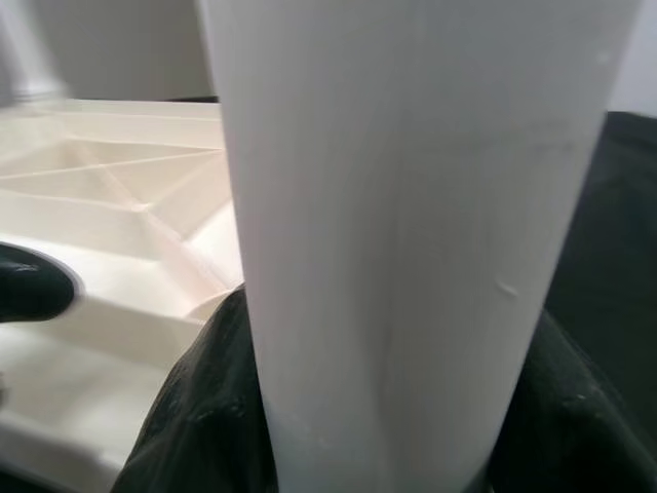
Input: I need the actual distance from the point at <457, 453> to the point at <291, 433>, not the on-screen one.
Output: Straight line: 1 in.
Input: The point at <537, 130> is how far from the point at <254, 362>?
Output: The distance is about 2 in.
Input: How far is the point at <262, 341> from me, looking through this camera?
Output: Roughly 2 in from the viewpoint.
